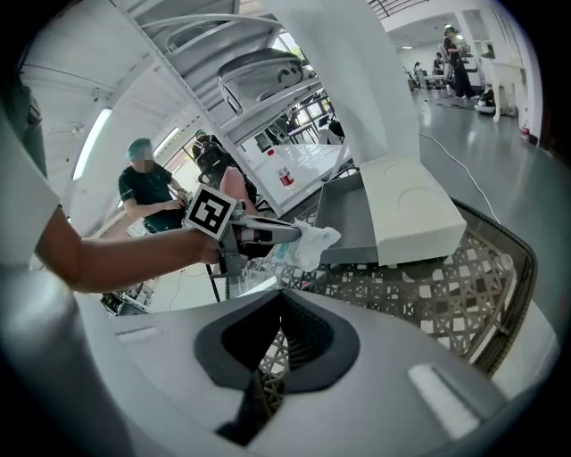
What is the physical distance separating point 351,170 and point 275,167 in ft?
1.14

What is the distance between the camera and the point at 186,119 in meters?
2.86

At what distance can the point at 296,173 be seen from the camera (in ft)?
2.69

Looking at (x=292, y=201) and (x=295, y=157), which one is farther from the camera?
(x=295, y=157)

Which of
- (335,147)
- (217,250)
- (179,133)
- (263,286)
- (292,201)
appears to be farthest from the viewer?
(179,133)

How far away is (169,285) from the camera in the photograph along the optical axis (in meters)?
2.29

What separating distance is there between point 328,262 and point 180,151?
5.28 meters

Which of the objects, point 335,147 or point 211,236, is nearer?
point 211,236

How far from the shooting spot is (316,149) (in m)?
0.95

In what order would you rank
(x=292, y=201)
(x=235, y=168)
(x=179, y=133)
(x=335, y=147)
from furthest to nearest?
(x=179, y=133)
(x=235, y=168)
(x=335, y=147)
(x=292, y=201)

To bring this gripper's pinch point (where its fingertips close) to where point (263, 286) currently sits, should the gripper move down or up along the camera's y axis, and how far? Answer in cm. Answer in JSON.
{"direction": "down", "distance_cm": 11.5}

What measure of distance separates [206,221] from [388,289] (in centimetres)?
32.5

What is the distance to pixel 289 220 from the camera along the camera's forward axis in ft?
1.57

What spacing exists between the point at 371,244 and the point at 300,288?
0.18 metres

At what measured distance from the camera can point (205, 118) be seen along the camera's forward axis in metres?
0.37

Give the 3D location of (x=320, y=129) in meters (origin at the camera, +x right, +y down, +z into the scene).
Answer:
(0.340, -0.871, 1.063)

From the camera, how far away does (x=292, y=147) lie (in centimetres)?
136.5

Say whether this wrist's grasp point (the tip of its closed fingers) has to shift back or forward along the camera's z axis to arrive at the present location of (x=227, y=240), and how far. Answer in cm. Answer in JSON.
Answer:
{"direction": "forward", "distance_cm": 9.2}

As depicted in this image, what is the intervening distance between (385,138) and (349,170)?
174 millimetres

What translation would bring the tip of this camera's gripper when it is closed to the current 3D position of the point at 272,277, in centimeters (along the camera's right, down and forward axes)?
(-2.3, 9.0, 24.8)

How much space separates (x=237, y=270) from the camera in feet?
0.76

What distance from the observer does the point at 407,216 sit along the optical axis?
17.0 centimetres

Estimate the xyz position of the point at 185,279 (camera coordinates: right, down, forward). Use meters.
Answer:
(-1.809, 1.009, 2.061)

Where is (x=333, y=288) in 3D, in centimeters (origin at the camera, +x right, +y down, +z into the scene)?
(10.2, 13.2, 25.4)

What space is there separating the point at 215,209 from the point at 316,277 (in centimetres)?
24.9

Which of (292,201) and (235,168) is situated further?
(235,168)

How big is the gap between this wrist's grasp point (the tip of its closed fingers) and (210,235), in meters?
0.14
